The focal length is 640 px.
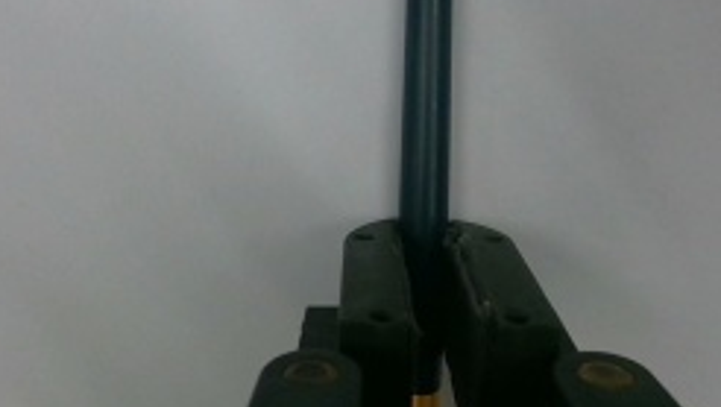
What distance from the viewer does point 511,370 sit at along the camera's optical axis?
69mm

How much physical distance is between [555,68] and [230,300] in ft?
0.22

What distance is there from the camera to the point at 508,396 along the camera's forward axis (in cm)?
6.9

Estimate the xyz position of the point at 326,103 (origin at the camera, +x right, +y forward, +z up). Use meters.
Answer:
(-0.005, 0.102, 0.016)

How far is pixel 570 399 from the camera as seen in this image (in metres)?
0.06

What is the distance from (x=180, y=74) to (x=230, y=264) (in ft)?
0.11

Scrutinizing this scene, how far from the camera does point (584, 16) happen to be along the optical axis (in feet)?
0.32

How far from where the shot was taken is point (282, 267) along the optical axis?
0.359ft

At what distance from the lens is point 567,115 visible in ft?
0.33

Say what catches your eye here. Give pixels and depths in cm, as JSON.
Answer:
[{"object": "thin dark stick", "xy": [426, 60], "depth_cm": 9.7}]

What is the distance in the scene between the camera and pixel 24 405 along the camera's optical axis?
0.12 metres

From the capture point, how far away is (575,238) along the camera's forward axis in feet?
0.35

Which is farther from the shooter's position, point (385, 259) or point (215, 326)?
point (215, 326)

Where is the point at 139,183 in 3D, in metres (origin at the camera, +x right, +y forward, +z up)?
(-0.037, 0.107, 0.003)

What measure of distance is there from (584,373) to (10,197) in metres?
0.10

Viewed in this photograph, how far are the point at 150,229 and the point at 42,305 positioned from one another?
0.03 m
